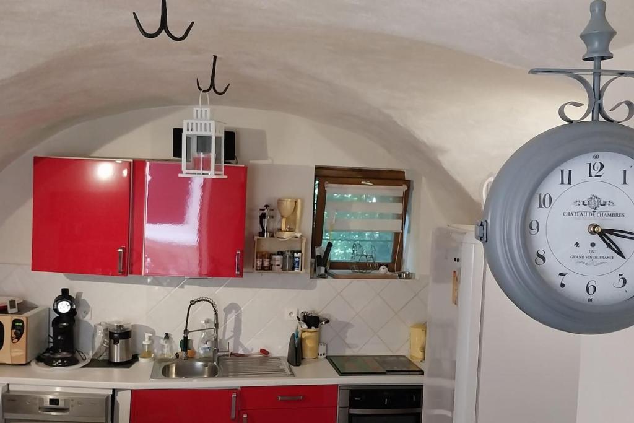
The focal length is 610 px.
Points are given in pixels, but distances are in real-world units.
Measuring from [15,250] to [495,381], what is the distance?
118 inches

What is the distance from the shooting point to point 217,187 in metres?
3.59

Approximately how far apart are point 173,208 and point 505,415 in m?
2.12

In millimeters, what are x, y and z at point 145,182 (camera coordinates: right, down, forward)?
(-1000, -170, 3547)

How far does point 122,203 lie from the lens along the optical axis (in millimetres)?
3512

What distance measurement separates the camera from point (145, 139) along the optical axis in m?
3.89

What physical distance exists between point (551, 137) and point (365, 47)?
1122 millimetres

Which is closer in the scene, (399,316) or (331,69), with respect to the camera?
(331,69)

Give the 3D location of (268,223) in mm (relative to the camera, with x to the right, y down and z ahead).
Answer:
(-318, 77, 3975)

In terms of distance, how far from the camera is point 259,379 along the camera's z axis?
11.4 ft

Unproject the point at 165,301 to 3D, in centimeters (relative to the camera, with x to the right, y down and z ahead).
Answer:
(-98, 58, 390)

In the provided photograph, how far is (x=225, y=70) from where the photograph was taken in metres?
2.86

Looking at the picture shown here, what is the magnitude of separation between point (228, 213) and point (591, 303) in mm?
2769

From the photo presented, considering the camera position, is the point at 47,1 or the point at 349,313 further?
the point at 349,313

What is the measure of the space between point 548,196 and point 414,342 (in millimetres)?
3195

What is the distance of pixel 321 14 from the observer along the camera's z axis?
1738mm

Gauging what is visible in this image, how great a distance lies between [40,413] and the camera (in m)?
3.29

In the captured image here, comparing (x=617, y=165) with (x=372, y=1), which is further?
(x=372, y=1)

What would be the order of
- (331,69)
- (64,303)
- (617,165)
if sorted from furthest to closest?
(64,303) > (331,69) > (617,165)

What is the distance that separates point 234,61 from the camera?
2.63m

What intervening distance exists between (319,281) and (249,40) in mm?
2131

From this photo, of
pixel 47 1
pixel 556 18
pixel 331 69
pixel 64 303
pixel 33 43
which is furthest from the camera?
pixel 64 303

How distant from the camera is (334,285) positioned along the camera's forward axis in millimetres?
4070
